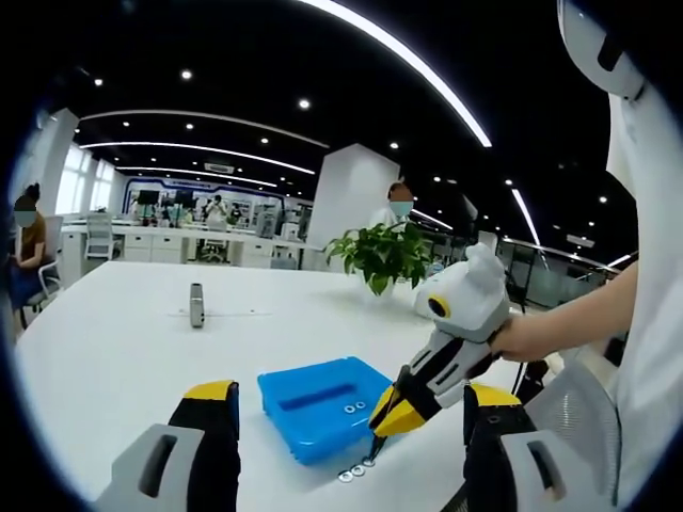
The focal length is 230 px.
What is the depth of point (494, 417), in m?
0.07
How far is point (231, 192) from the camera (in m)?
4.60
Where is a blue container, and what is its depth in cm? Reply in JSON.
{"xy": [306, 399], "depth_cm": 27.9}
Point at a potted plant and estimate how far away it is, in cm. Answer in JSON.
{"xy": [387, 255], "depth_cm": 70.2}
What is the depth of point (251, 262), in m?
2.53
